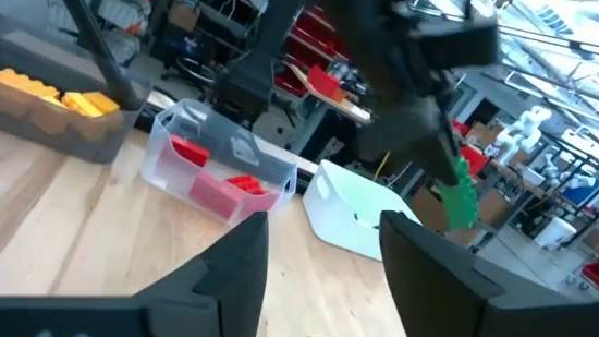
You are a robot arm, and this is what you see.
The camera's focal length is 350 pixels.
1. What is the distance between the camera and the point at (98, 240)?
Looks like 0.31 meters.
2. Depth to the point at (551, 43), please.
4.42 meters or so.
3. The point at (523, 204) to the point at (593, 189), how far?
Close to 1.50 meters.
